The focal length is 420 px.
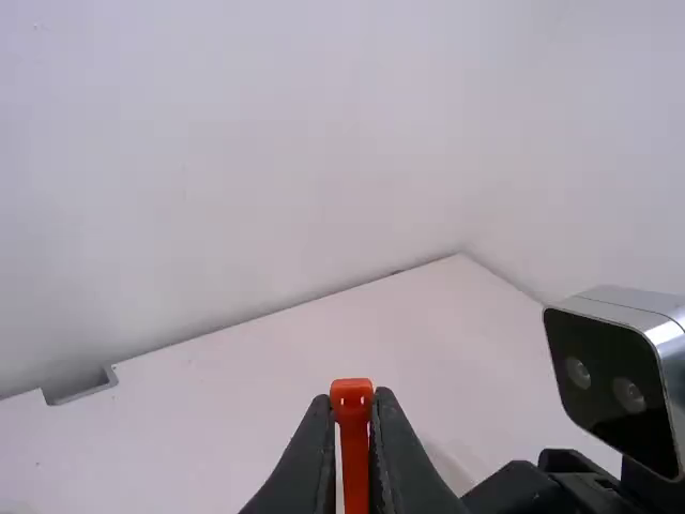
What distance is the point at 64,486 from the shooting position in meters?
0.361

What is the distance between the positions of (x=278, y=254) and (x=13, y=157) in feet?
1.056

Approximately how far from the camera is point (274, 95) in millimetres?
460

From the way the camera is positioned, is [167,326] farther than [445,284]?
No

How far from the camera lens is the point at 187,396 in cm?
47.0

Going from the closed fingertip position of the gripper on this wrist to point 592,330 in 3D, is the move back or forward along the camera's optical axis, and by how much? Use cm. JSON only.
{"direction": "forward", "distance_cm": 2.6}

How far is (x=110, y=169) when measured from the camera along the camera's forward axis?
38.5 centimetres

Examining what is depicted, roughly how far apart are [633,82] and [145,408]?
34.77 inches

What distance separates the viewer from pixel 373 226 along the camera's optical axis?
2.357ft

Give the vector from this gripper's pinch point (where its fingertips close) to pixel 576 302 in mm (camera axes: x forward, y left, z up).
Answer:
(38, -71, 21)

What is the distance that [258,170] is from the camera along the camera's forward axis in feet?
1.633

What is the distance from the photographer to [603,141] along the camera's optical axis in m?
0.759

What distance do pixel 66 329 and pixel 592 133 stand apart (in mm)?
874

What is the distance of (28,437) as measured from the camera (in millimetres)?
387

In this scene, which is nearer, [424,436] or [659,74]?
[424,436]

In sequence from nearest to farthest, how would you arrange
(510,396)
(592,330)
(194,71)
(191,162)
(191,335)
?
(592,330), (194,71), (191,162), (191,335), (510,396)

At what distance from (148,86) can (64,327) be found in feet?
0.867

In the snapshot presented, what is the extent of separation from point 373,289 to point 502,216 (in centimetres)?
36.9

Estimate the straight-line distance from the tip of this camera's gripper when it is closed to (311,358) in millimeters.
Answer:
493

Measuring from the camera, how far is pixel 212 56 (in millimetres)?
395

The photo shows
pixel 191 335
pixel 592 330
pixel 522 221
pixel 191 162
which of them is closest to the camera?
pixel 592 330

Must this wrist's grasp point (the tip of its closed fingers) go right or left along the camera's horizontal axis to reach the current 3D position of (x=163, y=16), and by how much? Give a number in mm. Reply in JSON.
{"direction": "left", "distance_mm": 160}

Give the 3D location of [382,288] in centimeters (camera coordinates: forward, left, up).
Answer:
(78.0, -5.7, -5.1)

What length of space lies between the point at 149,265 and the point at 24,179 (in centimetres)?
14.9

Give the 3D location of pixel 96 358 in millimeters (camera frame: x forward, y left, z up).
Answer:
(479, 295, -112)

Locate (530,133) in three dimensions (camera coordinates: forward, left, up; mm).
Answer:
(841, -361, 259)

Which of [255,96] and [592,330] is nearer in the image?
[592,330]
